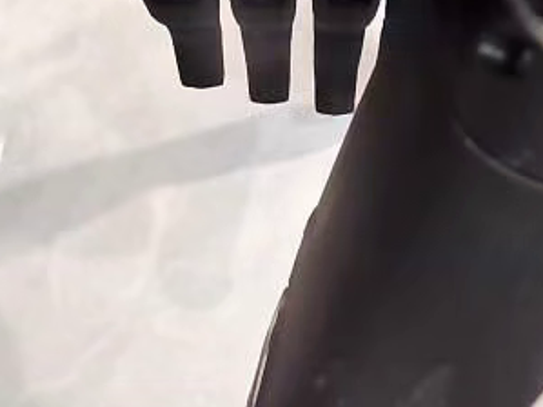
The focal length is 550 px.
1. the camera and the point at (476, 362) more than 14 cm apart?
no
2. Does the point at (11, 46) appear closer to the camera than the point at (447, 153) in this picture?
no
3. Quick check: how far is the point at (476, 362) from the point at (400, 2), in centimeters? Just the number.
5.0
4. I want to know how far the point at (434, 178) is from the camera. (in centimeters) Just the number.
6.1
